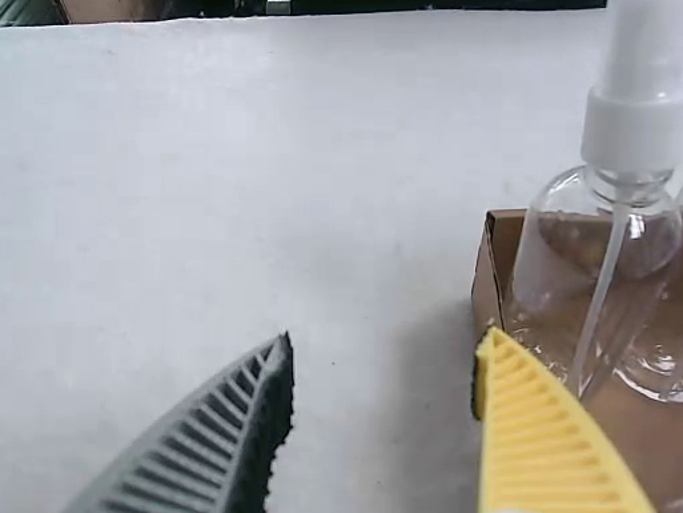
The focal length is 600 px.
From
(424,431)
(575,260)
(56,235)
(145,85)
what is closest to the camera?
(575,260)

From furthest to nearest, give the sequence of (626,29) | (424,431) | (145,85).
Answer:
(145,85) > (424,431) > (626,29)

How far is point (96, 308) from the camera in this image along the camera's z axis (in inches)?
10.40

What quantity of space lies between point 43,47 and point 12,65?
26 mm

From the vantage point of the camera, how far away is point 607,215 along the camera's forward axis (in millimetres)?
166

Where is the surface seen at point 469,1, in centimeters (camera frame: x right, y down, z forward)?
(12.7, -25.3, 59.5)

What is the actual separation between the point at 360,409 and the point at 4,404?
13.8 cm

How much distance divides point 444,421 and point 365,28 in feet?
0.951

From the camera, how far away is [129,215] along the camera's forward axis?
11.85 inches

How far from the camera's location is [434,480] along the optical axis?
214 millimetres

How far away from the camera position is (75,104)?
0.364m

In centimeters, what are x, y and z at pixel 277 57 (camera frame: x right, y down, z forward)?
(-4.2, -13.1, 39.4)

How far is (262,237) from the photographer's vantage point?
0.953ft

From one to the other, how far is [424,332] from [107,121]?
0.228 m

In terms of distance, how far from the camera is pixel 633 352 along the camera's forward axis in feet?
0.806

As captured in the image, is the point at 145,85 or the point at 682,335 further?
the point at 145,85

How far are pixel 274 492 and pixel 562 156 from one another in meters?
0.228

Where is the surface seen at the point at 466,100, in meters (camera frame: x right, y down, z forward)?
(0.075, -0.094, 0.360)

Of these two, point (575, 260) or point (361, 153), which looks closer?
point (575, 260)

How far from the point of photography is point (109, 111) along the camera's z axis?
0.359 metres

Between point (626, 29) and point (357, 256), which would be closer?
point (626, 29)

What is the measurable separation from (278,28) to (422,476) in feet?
1.052

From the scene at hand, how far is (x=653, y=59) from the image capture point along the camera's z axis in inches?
5.40
